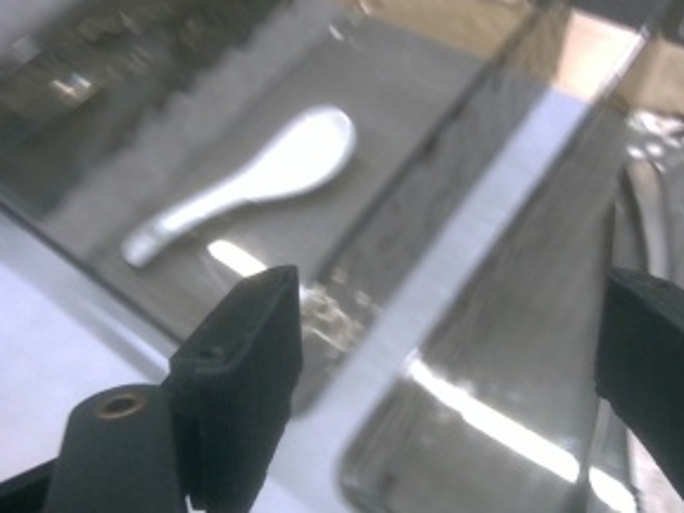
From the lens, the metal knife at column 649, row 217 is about 23.5 centimetres away.
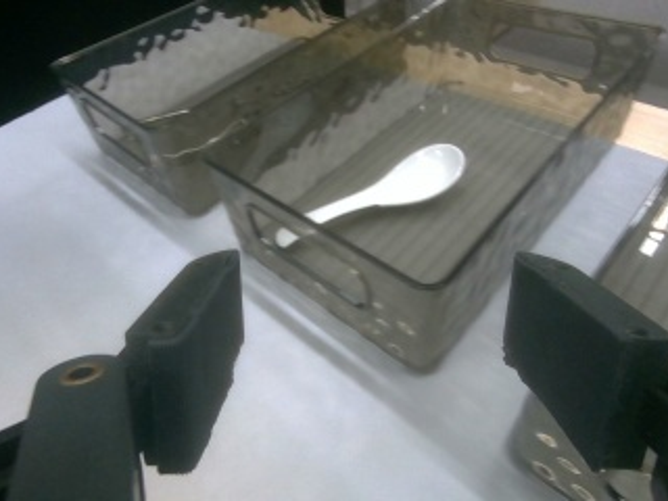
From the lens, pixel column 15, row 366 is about 26.2 centimetres away.
